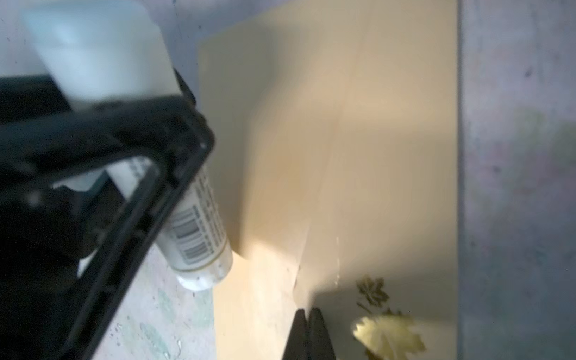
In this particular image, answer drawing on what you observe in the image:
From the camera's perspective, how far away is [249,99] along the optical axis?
0.358ft

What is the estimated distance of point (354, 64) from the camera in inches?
3.24

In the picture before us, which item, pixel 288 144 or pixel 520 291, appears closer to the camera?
pixel 520 291

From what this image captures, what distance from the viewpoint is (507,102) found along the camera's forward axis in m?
0.06

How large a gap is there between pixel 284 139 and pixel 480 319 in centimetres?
8.7

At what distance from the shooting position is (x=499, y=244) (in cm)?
6.3

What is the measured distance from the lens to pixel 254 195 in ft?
0.36

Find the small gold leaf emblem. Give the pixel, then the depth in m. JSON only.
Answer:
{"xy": [389, 341], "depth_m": 0.080}

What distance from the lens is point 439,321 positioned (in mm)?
71

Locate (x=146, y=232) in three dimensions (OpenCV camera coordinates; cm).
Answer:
(-3.7, 1.3, 6.6)

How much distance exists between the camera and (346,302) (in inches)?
3.46

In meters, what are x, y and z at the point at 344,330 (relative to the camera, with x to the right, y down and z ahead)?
(0.022, 0.054, 0.089)

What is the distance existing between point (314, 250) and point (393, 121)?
5.4 cm

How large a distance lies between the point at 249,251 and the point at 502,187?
0.321ft

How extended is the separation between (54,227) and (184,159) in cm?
6.2

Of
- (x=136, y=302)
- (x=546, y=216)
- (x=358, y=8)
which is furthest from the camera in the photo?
(x=136, y=302)

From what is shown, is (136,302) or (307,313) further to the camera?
(136,302)

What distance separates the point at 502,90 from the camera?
0.06 metres
